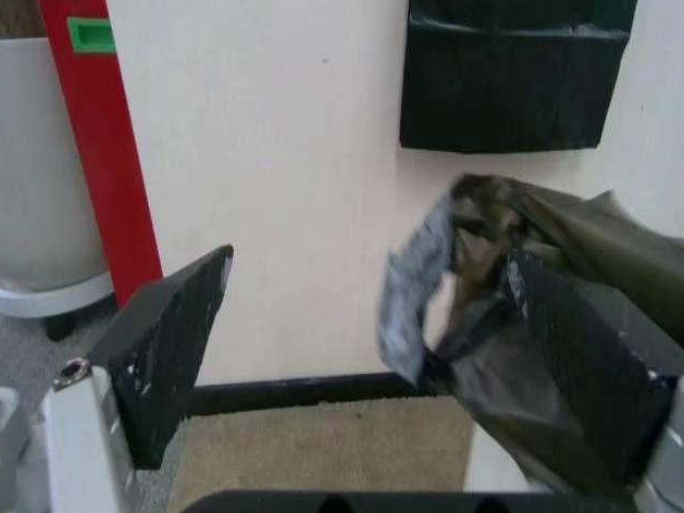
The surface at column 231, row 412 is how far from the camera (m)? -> Approximately 0.705m.
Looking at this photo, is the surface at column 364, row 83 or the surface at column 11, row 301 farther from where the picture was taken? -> The surface at column 11, row 301 is further.
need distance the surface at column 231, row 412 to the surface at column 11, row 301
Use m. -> About 0.548m apart.
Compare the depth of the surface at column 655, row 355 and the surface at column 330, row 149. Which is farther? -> My answer is the surface at column 330, row 149.
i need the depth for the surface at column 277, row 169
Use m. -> I'd estimate 0.537m.
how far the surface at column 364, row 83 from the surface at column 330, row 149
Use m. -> I get 0.088m.
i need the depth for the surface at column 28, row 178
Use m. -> I'd say 0.682m.
